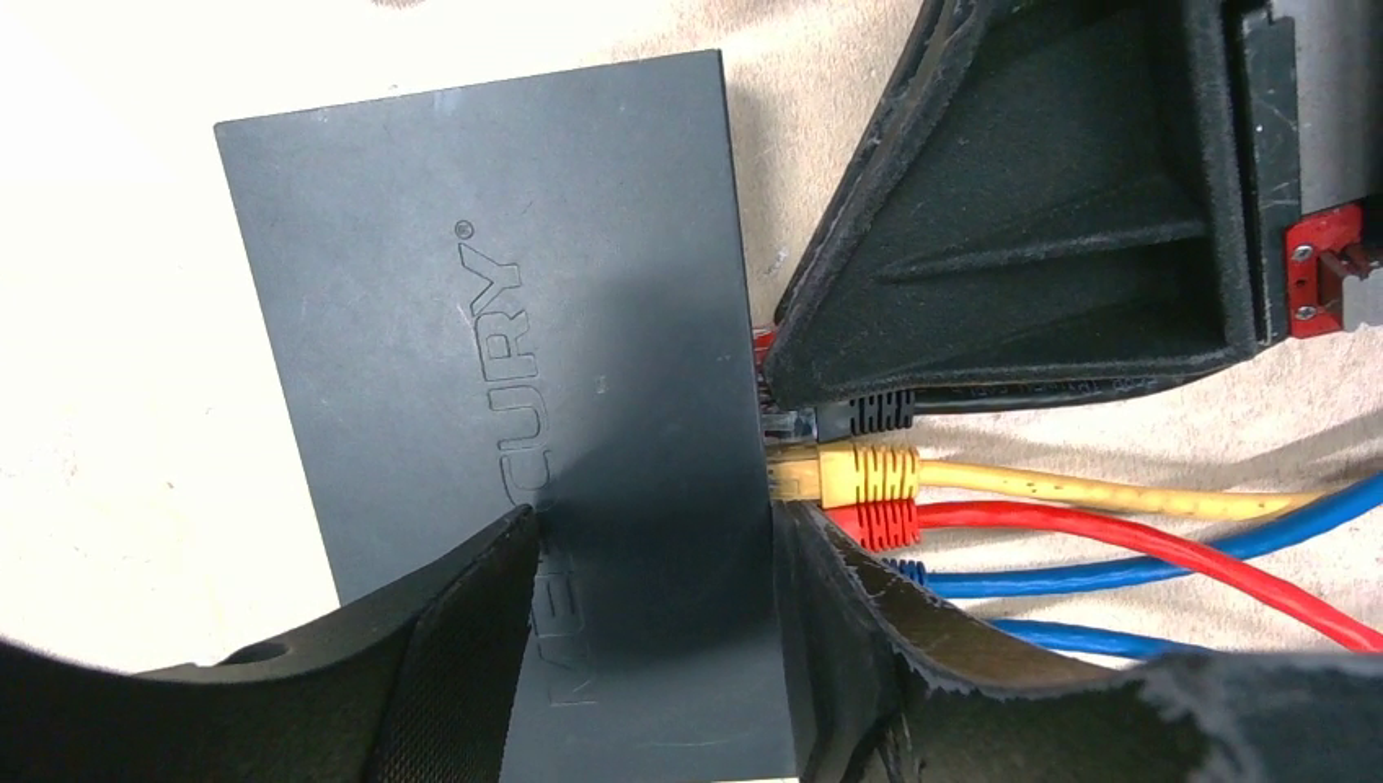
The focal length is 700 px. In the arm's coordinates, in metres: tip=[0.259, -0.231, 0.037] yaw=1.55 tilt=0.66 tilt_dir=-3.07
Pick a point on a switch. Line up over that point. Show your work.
Switch: pixel (490, 310)
Where the gripper would land: (665, 509)
Offset right in the image ≈ -0.035 m
Offset up in the image ≈ 0.042 m
Image right, in the arm's axes = (cos(yaw), sin(yaw)) = (cos(1.55), sin(1.55)) = (0.021, 1.000)
Image up, in the arm's axes = (-sin(yaw), cos(yaw)) = (-1.000, 0.021)
Move = offset right × image right + offset up × image up = -0.035 × (0.021, 1.000) + 0.042 × (-1.000, 0.021) = (-0.043, -0.034) m
Target = tip + move = (0.259, -0.231) + (-0.043, -0.034) = (0.216, -0.265) m
Length of the move = √((-0.043)² + (-0.034)²) = 0.055 m
Lined up already (within 0.02 m)? 0.055 ≥ 0.02, so no
